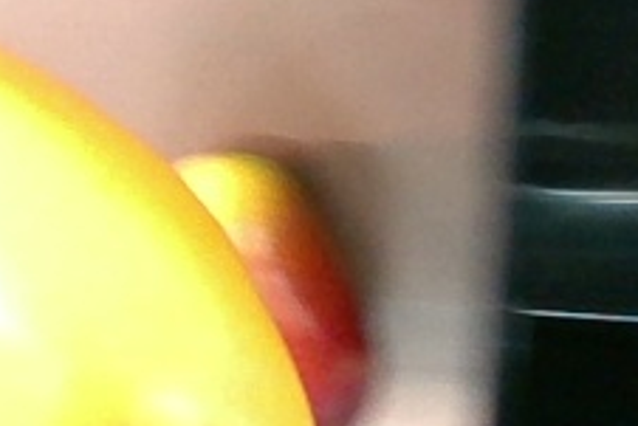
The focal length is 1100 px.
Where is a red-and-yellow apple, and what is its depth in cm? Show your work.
Position in the image: (252, 190)
Edge pixels: (229, 150), (363, 401)
Size in pixels = sqrt((363 - 229)**2 + (401 - 150)**2) = 285 px
True size ~ 9.8 cm
Distance from the camera = focal length * true size / size in pixels = 1100 * 9.8 / 285 = 37.8 cm
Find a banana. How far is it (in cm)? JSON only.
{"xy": [21, 280], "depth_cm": 10.0}
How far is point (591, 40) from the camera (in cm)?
32.4
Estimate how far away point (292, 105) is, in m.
0.36
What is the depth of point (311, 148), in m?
0.37
